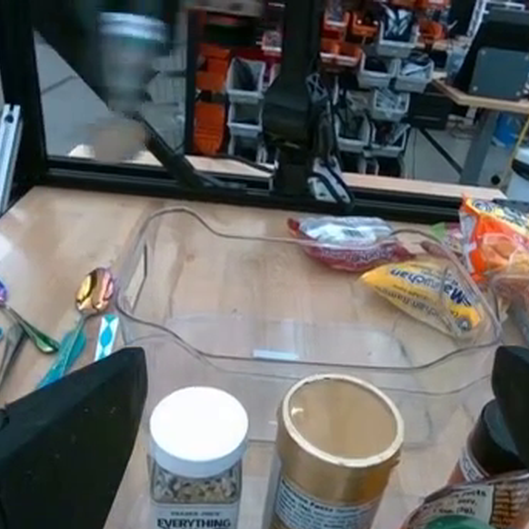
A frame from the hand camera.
How far must the end effector move forward until its tips are level with the jars?
Answer:
0.070 m
In the image, to point at the jars, up or down for the end effector?
Answer:
down
